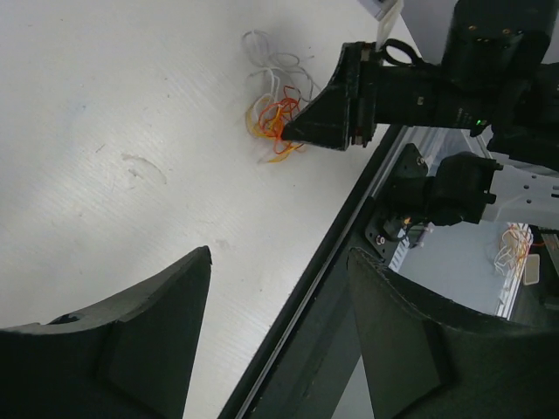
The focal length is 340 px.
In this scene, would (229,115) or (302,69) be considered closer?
(229,115)

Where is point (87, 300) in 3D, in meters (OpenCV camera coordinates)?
(-0.170, 0.075, 0.297)

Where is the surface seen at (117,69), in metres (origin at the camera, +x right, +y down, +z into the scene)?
(-0.151, -0.134, 0.312)

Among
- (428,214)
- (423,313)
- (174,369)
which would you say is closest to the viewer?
(423,313)

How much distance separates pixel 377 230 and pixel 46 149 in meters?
0.427

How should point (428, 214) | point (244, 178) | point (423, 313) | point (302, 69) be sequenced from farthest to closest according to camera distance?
1. point (428, 214)
2. point (302, 69)
3. point (244, 178)
4. point (423, 313)

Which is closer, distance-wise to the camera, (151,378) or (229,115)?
(151,378)

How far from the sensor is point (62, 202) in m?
0.287

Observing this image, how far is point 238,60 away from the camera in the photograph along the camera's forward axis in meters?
0.389

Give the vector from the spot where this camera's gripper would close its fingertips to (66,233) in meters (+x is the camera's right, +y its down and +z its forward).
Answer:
(-0.181, -0.001, 0.139)

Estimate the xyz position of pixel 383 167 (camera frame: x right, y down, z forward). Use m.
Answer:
(0.162, -0.076, 0.544)

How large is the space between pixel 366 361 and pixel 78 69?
12.72 inches

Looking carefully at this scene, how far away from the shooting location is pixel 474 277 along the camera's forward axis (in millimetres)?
728

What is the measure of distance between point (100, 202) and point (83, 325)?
0.880 feet

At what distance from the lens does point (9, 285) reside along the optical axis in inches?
10.43

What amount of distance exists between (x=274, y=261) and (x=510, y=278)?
0.714 metres

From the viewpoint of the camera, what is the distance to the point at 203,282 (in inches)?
5.44

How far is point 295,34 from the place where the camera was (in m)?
0.439

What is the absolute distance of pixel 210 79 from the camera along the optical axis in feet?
1.207

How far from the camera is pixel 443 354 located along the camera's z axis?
0.062 m

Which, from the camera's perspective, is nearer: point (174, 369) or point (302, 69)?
point (174, 369)

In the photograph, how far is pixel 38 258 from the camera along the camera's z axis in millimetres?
277

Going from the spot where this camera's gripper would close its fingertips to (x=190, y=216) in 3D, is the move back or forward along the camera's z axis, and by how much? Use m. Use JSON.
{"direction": "forward", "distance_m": 0.205}

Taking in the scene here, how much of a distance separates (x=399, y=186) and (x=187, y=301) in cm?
47.2

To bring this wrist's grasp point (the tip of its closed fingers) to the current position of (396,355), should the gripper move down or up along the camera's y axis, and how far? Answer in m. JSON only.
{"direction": "down", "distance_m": 0.019}

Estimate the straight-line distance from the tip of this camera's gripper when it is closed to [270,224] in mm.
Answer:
265

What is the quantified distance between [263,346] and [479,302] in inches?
22.19
